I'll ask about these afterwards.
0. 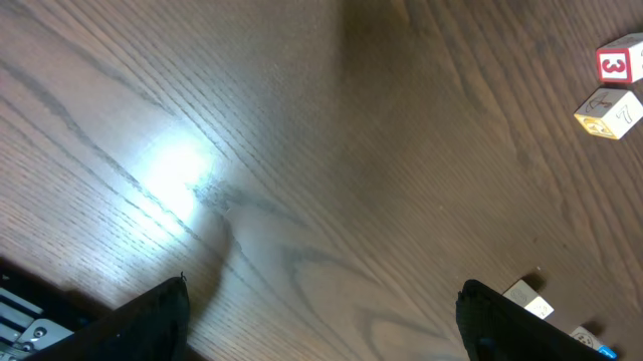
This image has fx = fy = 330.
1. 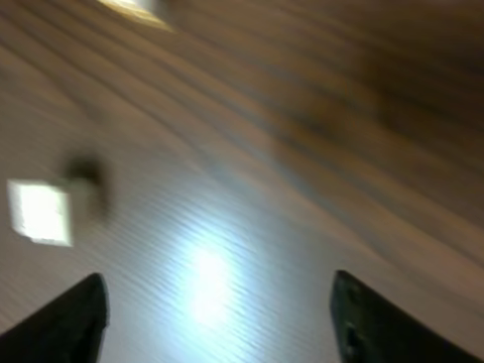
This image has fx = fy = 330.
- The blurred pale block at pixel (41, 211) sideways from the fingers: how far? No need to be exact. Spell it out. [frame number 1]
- Nine centimetres left
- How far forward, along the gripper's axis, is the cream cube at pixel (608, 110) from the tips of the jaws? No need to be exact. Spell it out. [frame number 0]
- Twenty centimetres
